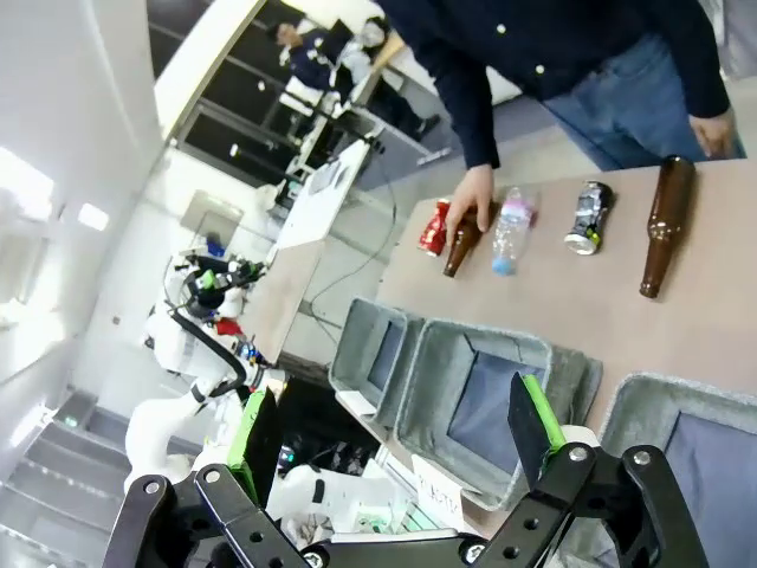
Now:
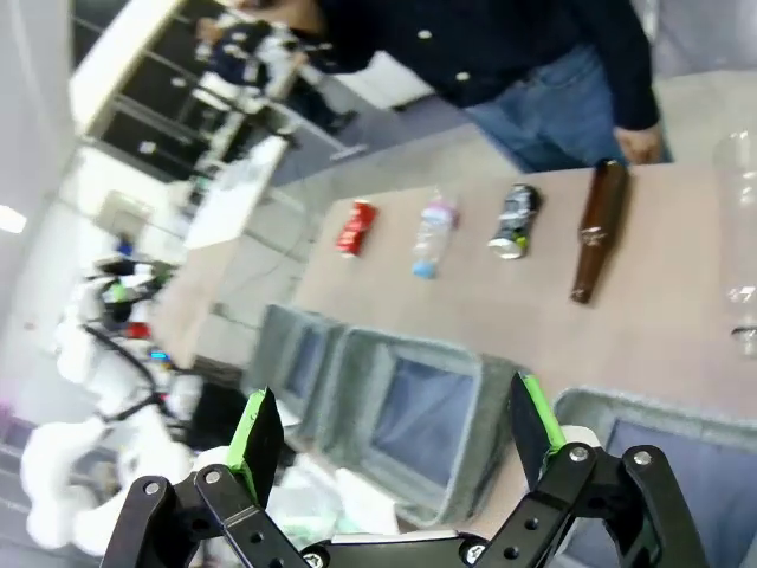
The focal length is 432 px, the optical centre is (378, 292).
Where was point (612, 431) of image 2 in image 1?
[674, 423]
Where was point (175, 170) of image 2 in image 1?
[264, 175]
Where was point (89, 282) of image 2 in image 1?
[177, 271]
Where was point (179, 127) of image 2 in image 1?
[264, 131]
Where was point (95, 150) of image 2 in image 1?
[180, 153]
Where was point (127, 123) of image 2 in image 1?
[210, 126]
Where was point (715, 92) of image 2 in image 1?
out of view
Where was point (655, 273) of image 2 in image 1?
[721, 268]
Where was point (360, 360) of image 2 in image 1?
[439, 352]
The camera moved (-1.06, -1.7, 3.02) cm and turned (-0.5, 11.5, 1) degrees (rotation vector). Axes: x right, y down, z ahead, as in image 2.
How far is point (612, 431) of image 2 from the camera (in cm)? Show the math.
In image 1: (674, 423)
Lens distortion: too large to triangulate
Depth by eye ≈ 41.0 cm
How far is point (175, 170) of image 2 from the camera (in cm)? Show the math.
In image 1: (264, 175)
Lens distortion: too large to triangulate
Depth by eye ≈ 506.5 cm
